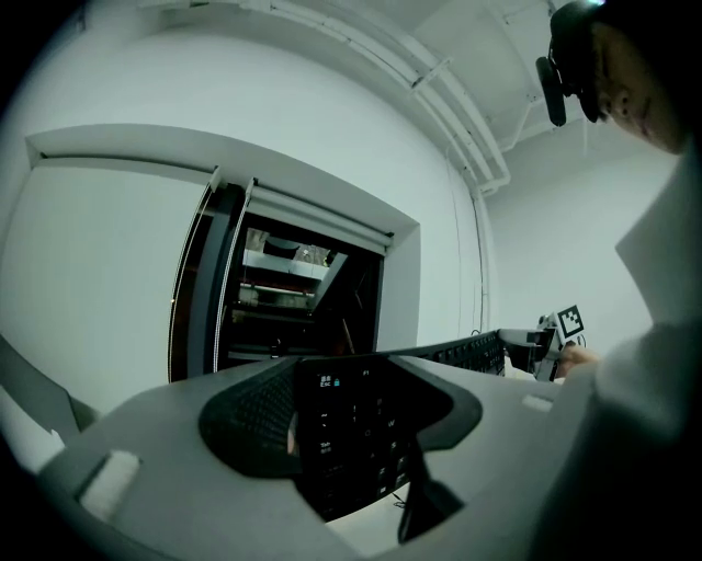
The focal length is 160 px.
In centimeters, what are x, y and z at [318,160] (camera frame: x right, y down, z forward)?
(-10.4, -39.9, 48.2)

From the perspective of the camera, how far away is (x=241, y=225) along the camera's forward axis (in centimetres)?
59.8

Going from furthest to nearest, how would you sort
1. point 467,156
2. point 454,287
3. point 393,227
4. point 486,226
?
point 486,226 > point 467,156 > point 454,287 > point 393,227

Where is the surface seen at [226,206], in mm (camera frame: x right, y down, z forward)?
(-461, -273, 509)

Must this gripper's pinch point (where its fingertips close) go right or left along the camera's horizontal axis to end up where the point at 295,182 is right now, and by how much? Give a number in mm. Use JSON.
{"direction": "left", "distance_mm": 204}

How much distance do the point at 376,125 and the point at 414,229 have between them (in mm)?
623

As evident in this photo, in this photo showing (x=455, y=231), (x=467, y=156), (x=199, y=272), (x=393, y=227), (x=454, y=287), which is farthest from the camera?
(x=467, y=156)

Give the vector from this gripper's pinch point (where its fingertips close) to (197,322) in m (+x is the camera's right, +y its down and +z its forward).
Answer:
(-0.503, 0.089, 0.311)

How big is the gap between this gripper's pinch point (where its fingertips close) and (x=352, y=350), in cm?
90.3

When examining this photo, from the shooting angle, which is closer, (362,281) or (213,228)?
(213,228)

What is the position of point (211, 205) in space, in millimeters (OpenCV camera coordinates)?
(-508, -272, 475)

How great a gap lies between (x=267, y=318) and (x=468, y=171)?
2.35 m

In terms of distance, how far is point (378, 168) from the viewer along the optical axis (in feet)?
2.11

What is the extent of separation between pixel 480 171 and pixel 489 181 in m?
0.14

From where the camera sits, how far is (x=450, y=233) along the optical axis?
38.06 inches

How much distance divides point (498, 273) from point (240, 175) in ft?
7.02

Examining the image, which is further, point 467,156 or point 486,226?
point 486,226

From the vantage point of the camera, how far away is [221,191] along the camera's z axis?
50.6cm

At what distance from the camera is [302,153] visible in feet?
1.48

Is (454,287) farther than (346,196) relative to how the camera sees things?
Yes

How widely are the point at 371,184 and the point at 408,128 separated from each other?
0.86m

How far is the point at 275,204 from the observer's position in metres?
0.58

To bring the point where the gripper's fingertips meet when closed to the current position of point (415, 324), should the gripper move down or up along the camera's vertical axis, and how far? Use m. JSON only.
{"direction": "down", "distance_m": 0.145}

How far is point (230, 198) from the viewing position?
0.52m

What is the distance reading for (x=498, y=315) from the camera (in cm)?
130.0

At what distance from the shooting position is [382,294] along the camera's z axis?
2.922 ft

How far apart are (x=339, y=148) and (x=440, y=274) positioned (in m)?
0.76
